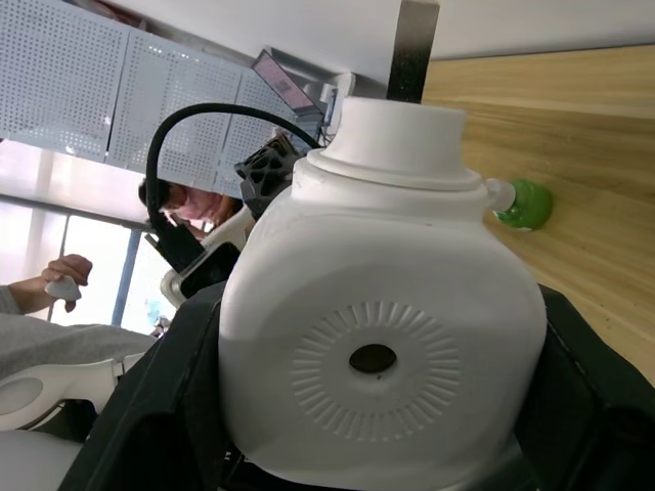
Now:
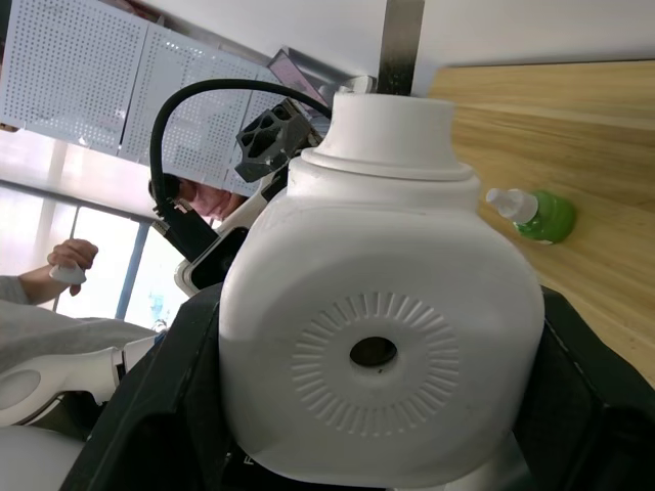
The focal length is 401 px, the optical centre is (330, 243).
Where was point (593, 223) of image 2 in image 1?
[569, 208]
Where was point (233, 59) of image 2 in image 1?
[217, 61]
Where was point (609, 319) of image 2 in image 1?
[587, 301]
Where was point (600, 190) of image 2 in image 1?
[574, 176]
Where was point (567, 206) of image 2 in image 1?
[544, 193]
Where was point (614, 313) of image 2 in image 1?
[591, 295]
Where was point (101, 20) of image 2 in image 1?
[82, 27]
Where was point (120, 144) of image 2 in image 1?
[107, 151]
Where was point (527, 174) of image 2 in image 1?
[506, 163]
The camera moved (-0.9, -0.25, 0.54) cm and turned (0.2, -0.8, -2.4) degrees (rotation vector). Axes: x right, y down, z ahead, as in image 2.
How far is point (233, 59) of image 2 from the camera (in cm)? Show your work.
Same point in image 1: (217, 61)
Lens distortion: small
Corrected for the turn = (217, 61) rotated by (-0.2, 0.8, 2.4) degrees = (231, 59)
Disparity in x = 231 - 233 = -2 px, too small to triangulate
Estimated depth ≈ 117.0 cm
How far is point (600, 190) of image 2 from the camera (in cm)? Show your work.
Same point in image 1: (574, 176)
Lens distortion: small
Corrected for the turn = (574, 176) rotated by (-0.2, 0.8, 2.4) degrees = (584, 187)
Disparity in x = 584 - 600 = -16 px
Pixels from centre = 584 - 330 = 254 px
Depth = (focal length · move right - pixels from centre · move ahead) / disparity = (401 · (-0.9) - 254 · 0.54) / (-16) = (-360.9 - 137.16) / (-16) = -498.06 / (-16) = 31.1 cm
